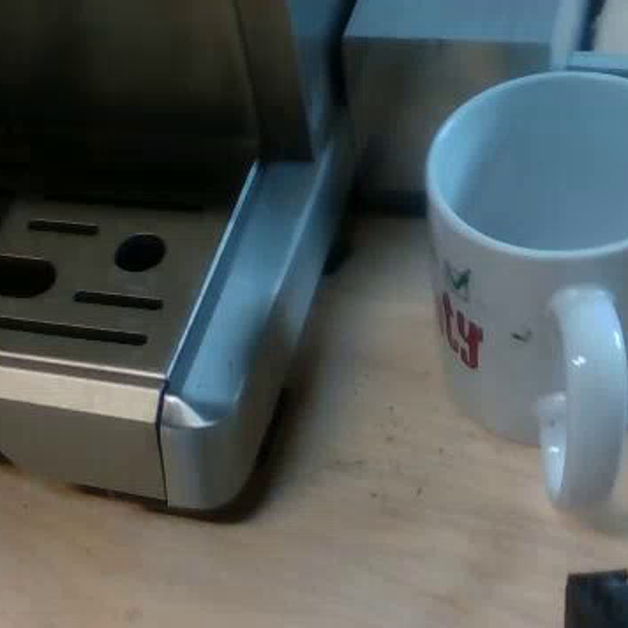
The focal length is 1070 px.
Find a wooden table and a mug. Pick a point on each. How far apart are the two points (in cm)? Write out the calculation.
Wooden table: pixel (281, 593), depth: about 36.5 cm
Mug: pixel (510, 328), depth: about 33.3 cm
Gap in the image plane: about 11.1 cm
Depth gap = 36.5 - 33.3 = 3.2 cm
Straight-line distance = sqrt(gap in the image plane^2 + depth gap^2) = sqrt(11.1^2 + 3.2^2) = 11.6 cm
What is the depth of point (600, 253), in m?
0.305
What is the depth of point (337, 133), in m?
0.421
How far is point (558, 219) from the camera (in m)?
0.388
